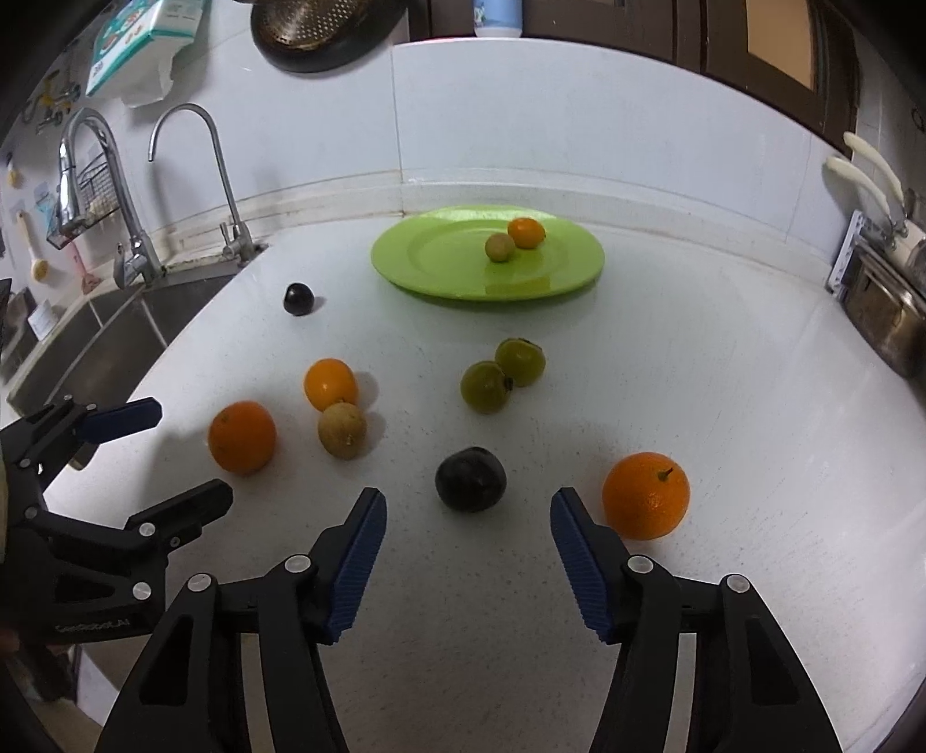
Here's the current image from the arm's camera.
(1) Which sideways nudge to the faucet located at (226,179) is the risky one with the dark plum located at (470,479) nearby, left or right from the camera's view?
(a) right
(b) left
Solution: a
(2) In top-left-origin pixel coordinates, would checking whether the y of the dark plum located at (470,479) is below the y of the faucet located at (226,179) numerically return true?
(a) no
(b) yes
Solution: a
(3) Of the two ends of the x-interval covering the faucet located at (226,179) and the dark plum located at (470,479), which, left or right, is set by the dark plum located at (470,479)?
(a) right
(b) left
Solution: a
(4) Sweeping upward from the bottom border of the picture, would the dark plum located at (470,479) be reached before the faucet located at (226,179)?
(a) yes
(b) no
Solution: a
